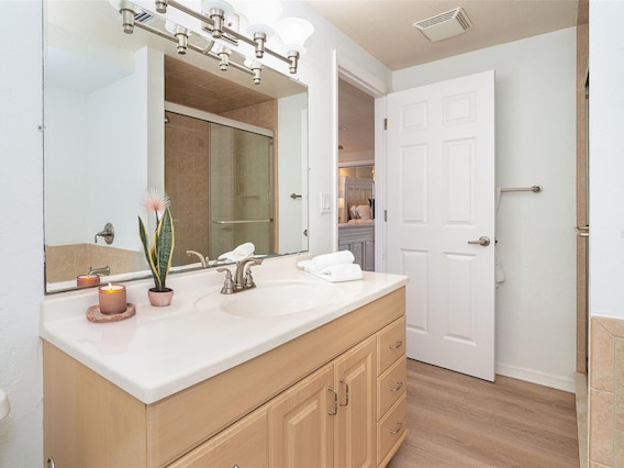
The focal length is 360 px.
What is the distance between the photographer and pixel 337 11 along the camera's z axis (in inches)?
77.0

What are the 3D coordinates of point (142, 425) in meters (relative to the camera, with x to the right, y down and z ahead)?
(-0.30, 0.34, 0.64)

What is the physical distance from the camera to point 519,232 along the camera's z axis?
8.00 ft

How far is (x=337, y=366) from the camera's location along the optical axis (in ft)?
3.73

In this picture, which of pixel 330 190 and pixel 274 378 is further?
pixel 330 190

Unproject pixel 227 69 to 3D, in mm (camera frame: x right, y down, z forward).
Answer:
(-350, -684, 1501)

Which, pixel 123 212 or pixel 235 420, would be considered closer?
pixel 235 420

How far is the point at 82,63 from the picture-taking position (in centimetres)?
106

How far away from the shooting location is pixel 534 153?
2367mm

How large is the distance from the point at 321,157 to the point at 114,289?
1.31 metres

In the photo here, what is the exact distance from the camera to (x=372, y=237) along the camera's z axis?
5.09m

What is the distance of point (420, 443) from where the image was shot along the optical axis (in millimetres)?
1750

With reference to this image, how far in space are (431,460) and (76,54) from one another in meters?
2.05

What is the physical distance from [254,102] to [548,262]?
2072 mm

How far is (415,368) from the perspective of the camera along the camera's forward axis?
2.59 metres

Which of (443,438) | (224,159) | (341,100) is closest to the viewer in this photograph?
(224,159)

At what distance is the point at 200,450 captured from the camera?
71cm

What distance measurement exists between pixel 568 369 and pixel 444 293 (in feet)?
2.79

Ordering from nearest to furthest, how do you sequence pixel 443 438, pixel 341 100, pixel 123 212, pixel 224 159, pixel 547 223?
pixel 123 212 → pixel 224 159 → pixel 443 438 → pixel 547 223 → pixel 341 100

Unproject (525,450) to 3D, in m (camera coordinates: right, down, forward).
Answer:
(1.00, 1.01, 1.70)

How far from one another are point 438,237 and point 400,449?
1406 mm

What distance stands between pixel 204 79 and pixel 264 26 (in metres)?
0.32

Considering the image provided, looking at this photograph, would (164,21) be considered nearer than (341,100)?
Yes
